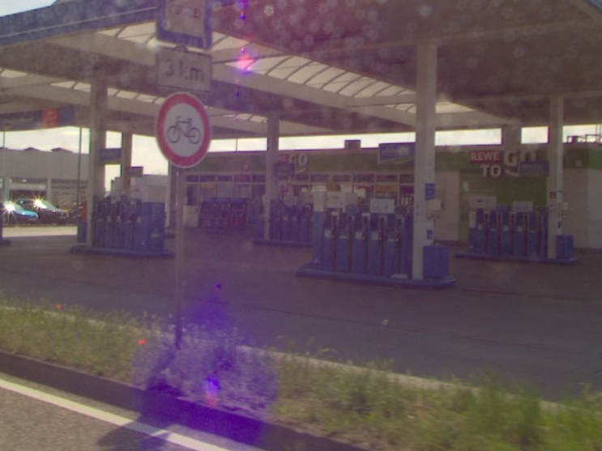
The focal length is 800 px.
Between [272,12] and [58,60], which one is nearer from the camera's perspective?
[272,12]

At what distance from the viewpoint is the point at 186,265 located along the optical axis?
19766mm

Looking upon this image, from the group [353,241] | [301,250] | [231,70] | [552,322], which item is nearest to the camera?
[552,322]

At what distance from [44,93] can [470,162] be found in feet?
55.7

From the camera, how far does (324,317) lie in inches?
472

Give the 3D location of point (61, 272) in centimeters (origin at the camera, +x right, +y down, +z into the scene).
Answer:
(-509, 97, 1657)

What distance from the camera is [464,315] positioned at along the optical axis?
43.0 feet

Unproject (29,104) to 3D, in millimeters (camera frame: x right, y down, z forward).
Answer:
(-10451, -4457, 29563)

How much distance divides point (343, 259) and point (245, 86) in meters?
7.80

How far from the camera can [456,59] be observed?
19.3 meters

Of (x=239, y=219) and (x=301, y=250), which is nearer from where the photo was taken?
(x=301, y=250)

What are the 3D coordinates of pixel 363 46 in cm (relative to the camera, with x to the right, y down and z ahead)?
(136, -386, 1783)

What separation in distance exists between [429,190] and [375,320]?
5.61 meters

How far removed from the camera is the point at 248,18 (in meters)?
15.4

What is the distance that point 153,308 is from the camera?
12.1m

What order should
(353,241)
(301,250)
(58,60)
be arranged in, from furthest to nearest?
(301,250), (58,60), (353,241)

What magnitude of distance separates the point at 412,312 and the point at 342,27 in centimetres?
602

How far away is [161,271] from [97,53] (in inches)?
214

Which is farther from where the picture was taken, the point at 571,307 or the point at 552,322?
the point at 571,307

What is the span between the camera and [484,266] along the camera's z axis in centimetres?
2295

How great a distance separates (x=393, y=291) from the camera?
53.4 feet

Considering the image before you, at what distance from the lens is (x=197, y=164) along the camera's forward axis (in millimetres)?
6449

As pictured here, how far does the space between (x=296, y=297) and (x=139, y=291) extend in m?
2.79
